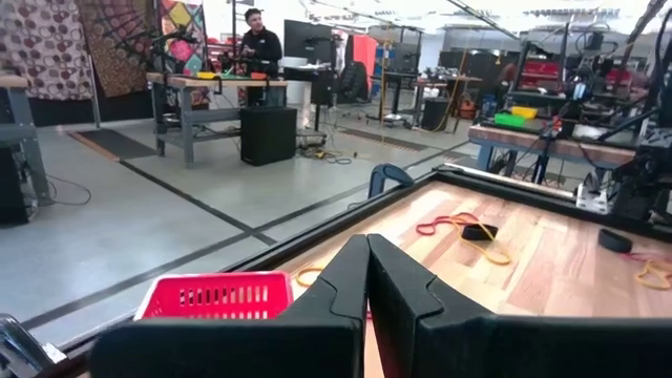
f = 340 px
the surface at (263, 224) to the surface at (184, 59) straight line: 187.8cm.
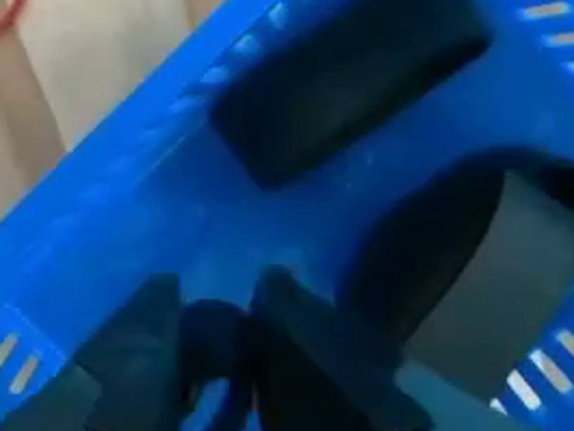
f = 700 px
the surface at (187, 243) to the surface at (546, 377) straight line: 8.2cm.
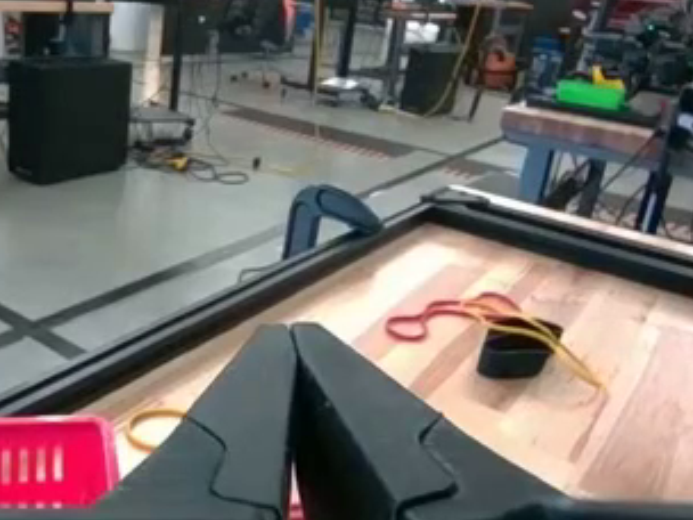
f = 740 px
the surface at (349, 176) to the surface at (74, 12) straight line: 172.2cm.
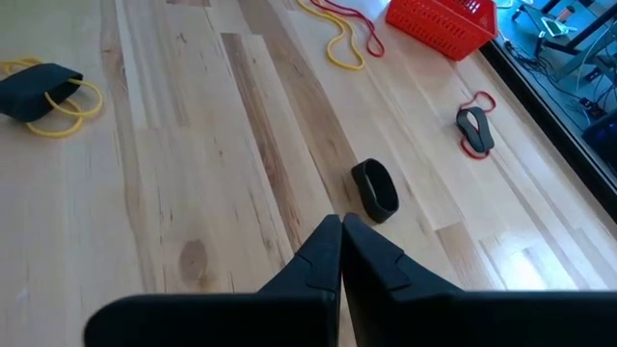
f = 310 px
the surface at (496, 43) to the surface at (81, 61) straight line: 53.3cm.
